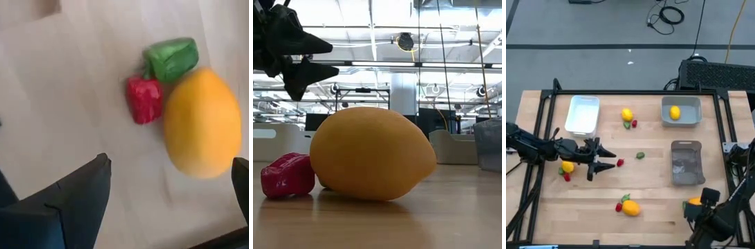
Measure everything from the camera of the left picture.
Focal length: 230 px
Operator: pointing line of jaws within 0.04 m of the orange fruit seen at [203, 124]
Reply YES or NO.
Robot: YES
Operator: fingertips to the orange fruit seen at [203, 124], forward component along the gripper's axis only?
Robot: It's 25 mm.
